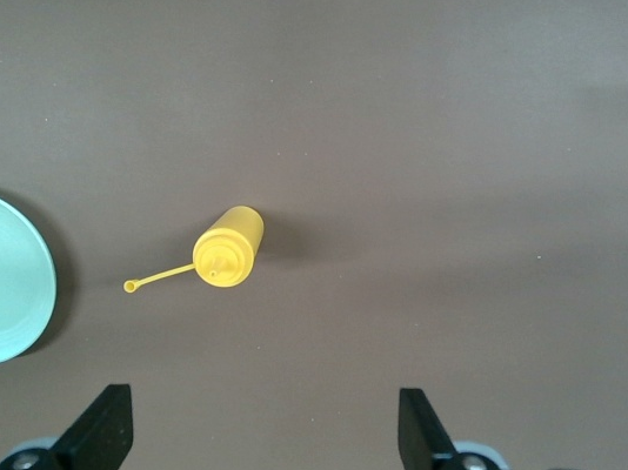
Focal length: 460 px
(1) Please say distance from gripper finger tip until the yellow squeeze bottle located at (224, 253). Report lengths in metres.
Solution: 0.190 metres
